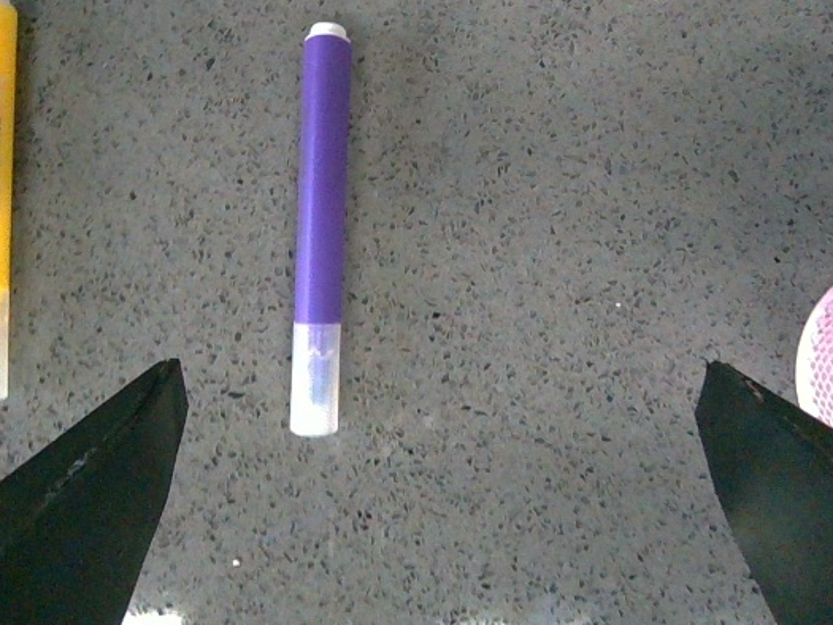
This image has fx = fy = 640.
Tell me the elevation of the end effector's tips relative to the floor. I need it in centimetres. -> 10.8 cm.
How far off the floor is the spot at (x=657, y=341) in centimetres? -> 0.0 cm.
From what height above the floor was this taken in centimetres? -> 21.1 cm.
